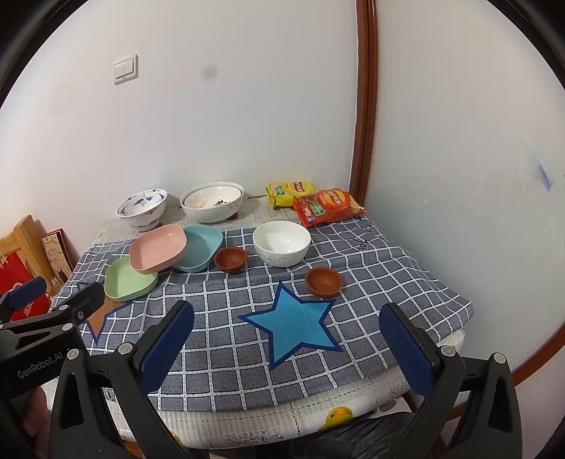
real distance pixel column 237, row 399 to pixel column 447, row 158 (cm) ... 66
pixel column 237, row 399 z-depth (cm) ... 24
viewer distance to pixel column 313, row 144 (cm) ... 72
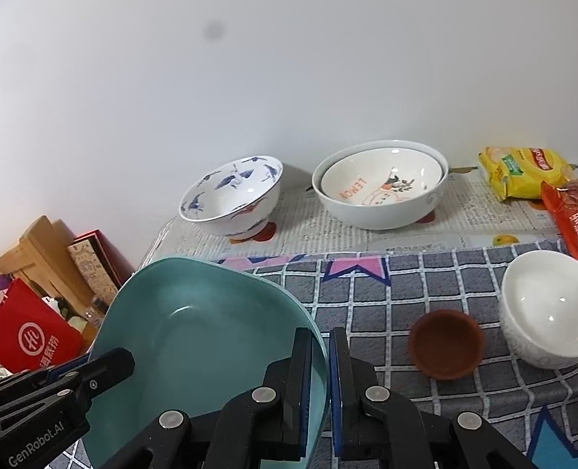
real distance pixel column 399, row 235 to pixel column 526, row 370 (cm) ... 24
pixel column 192, row 269 z-depth (cm) ... 16
viewer distance to pixel column 201, row 149 (cm) ... 55
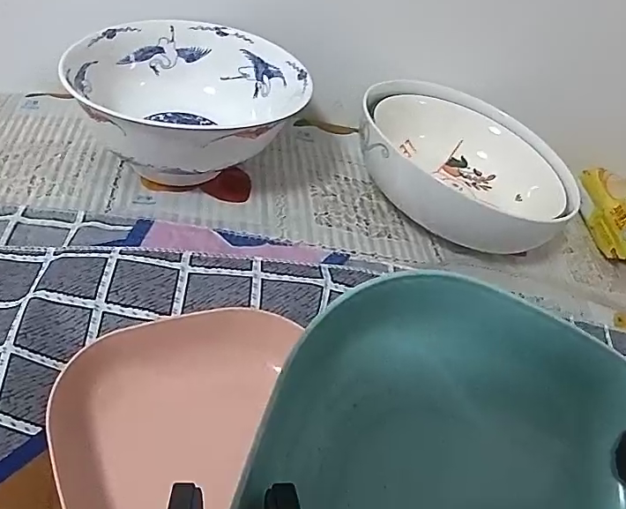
real distance pixel column 339, row 125 to pixel column 371, row 260 (cm) ... 19
pixel column 557, row 163 z-depth (cm) ... 46
viewer distance to pixel column 233, row 110 (cm) ... 44
